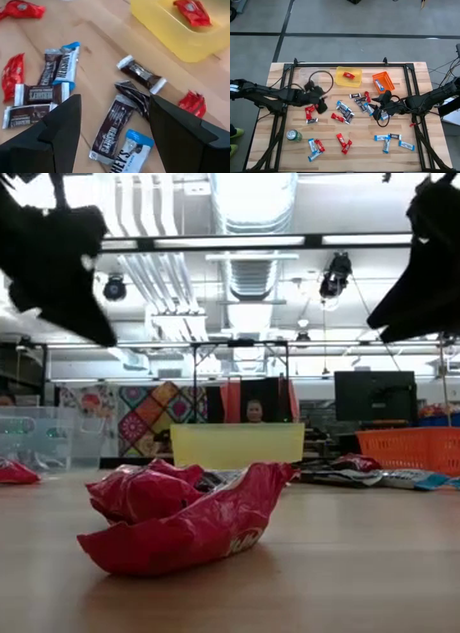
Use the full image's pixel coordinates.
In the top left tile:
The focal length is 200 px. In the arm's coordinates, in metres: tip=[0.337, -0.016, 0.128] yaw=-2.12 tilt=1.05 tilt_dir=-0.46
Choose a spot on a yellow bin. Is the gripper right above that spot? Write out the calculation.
Yellow bin: pixel (221, 31)
Where the gripper would land: (130, 163)
Gap right in the image ~ 0.133 m
Gap up in the image ~ 0.142 m
Image right, in the arm's axes = (cos(yaw), sin(yaw)) = (cos(-2.12), sin(-2.12)) = (-0.522, -0.853)
Image up, in the arm's axes = (-sin(yaw), cos(yaw)) = (0.853, -0.522)
Move = gap right * image right + gap up * image up = 0.133 * (-0.522, -0.853) + 0.142 * (0.853, -0.522) = (0.052, -0.188) m
Target = tip + move = (0.337, -0.016) + (0.052, -0.188) = (0.389, -0.204) m
Distance to move = sqrt(0.052**2 + (-0.188)**2) = 0.195 m
Lined up (within 0.02 m)? 0.195 >= 0.02, so no
